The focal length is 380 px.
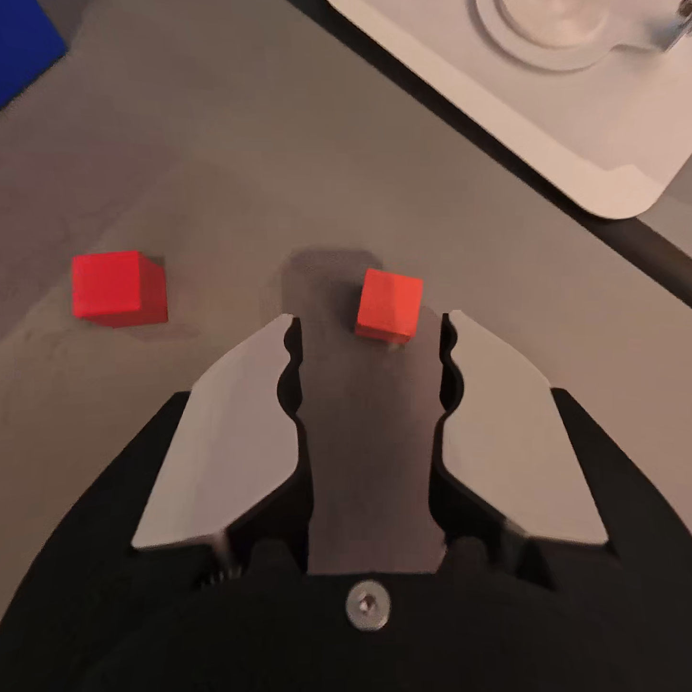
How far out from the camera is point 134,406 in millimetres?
178

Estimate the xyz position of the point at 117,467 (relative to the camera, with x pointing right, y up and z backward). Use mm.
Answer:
(-43, -23, -78)

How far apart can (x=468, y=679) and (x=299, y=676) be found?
0.76 inches

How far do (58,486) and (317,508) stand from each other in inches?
4.31

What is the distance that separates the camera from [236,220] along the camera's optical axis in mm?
191

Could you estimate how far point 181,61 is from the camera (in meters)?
0.203

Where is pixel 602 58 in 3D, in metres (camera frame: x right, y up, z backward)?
(0.144, 0.161, -0.200)

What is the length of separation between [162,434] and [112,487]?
0.044 ft

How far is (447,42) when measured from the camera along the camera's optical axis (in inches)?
7.91

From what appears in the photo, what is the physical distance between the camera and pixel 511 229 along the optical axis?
190mm

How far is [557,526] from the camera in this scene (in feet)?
0.202

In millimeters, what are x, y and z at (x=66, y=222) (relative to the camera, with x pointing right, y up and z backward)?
(-130, 59, -190)

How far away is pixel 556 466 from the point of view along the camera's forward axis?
0.071m

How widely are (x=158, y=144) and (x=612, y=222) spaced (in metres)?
0.237

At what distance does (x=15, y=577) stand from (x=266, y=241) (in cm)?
17.5

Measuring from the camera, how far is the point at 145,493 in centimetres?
7.3

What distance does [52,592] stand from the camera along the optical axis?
0.196ft

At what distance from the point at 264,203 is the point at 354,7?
121 mm
